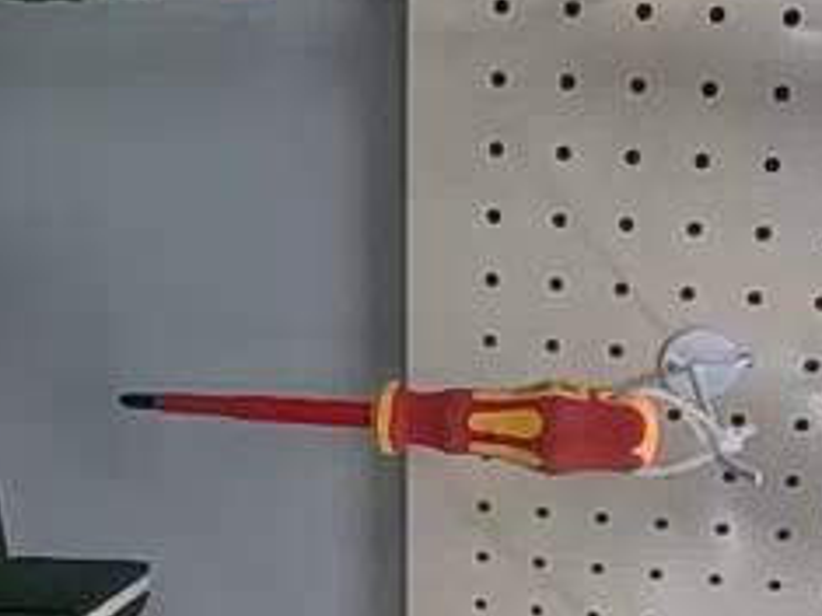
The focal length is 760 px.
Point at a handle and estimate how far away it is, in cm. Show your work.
Position in the image: (561, 428)
Opposite edges: (376, 428), (659, 428)
Apparent size = 659 - 376 = 283 px
True size ≈ 9.7 cm
Depth = focal length × true size / apparent size = 760 × 9.7 / 283 = 26.0 cm
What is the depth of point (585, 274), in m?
0.337
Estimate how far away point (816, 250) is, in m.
0.323
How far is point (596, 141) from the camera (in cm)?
32.1
